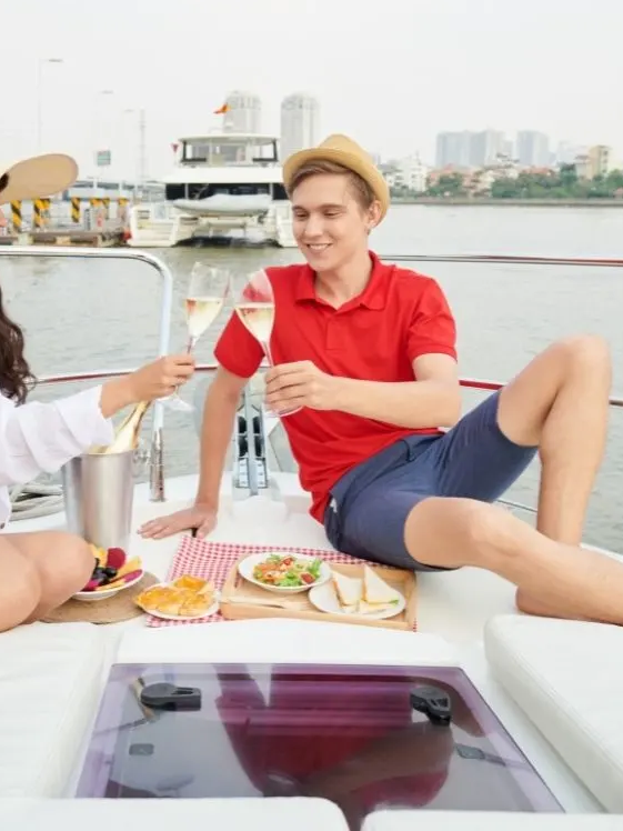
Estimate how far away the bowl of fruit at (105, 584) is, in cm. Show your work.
Edge pixels: (72, 596), (141, 558)
True size: about 16.2 cm
Apparent size = sqrt((141 - 72)^2 + (596 - 558)^2) = 79 px
Focal length: about 840 px
Distance = focal length * true size / apparent size = 840 * 16.2 / 79 = 172.3 cm
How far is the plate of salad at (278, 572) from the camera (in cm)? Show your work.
Edge pixels: (236, 568), (329, 576)
True size: about 19.2 cm
Apparent size = sqrt((329 - 236)^2 + (576 - 568)^2) = 93 px
Distance = focal length * true size / apparent size = 840 * 19.2 / 93 = 173.4 cm
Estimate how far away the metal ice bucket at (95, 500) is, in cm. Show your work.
Edge pixels: (99, 452), (99, 547)
True size: about 21.8 cm
Apparent size = 547 - 452 = 95 px
Distance = focal length * true size / apparent size = 840 * 21.8 / 95 = 192.8 cm
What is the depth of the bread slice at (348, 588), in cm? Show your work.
Edge pixels: (332, 571), (358, 608)
True size: about 8.9 cm
Apparent size = sqrt((358 - 332)^2 + (608 - 571)^2) = 45 px
Distance = focal length * true size / apparent size = 840 * 8.9 / 45 = 166.1 cm
